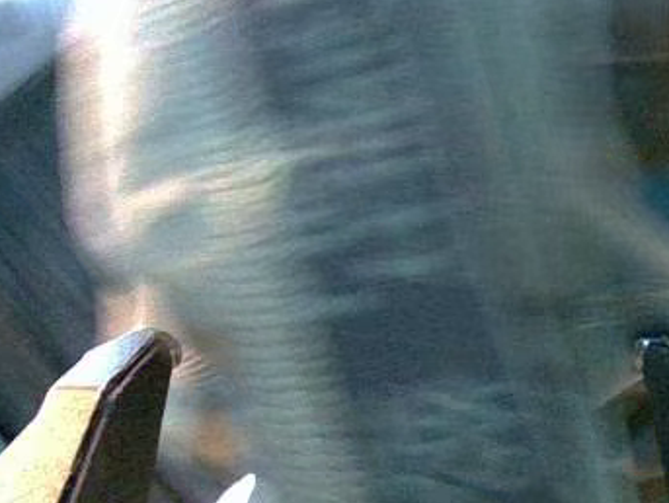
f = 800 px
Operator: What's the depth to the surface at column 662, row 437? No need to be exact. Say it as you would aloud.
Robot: One hundred millimetres
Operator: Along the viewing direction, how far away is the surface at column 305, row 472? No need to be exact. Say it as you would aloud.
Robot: One hundred ten millimetres
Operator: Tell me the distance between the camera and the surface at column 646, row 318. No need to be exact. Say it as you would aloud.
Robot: One hundred five millimetres
